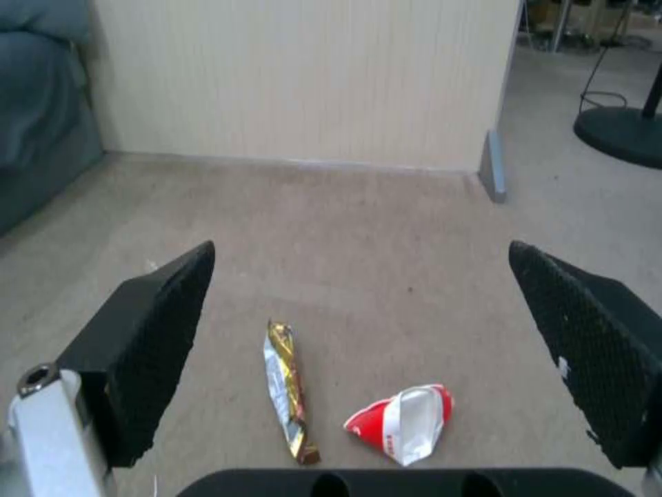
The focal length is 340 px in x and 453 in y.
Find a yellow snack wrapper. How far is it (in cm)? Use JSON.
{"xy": [289, 391], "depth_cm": 49.2}
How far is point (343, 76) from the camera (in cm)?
97.2
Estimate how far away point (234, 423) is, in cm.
48.3
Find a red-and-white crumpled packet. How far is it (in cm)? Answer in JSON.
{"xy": [405, 421], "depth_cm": 46.0}
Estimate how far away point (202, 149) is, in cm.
112.1
